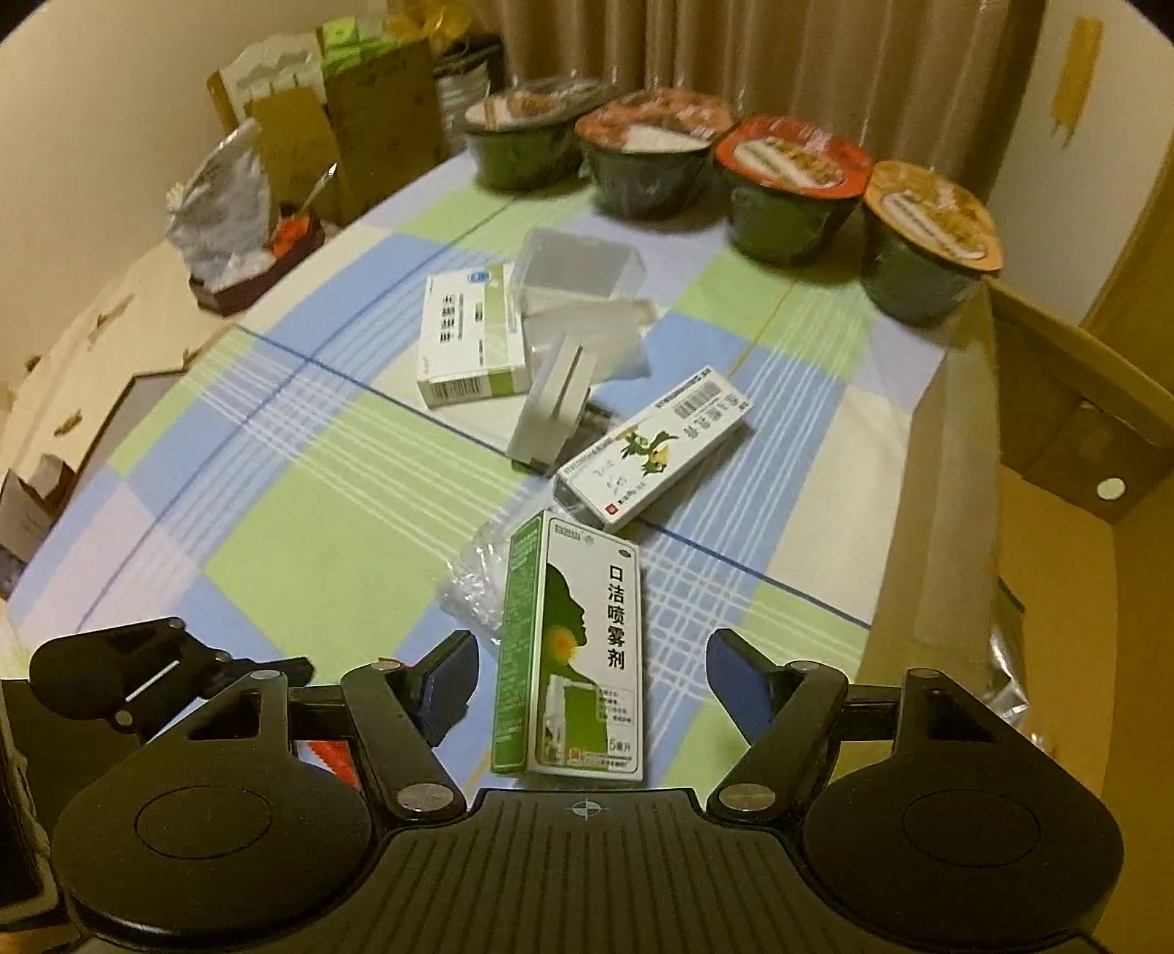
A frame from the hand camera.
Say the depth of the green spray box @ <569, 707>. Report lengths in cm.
20.5 cm

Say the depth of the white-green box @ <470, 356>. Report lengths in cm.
33.2 cm

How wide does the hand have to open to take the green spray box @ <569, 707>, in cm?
6.1 cm

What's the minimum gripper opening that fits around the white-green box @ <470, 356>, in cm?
6.7 cm

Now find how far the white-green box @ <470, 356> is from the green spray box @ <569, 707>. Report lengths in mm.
223 mm

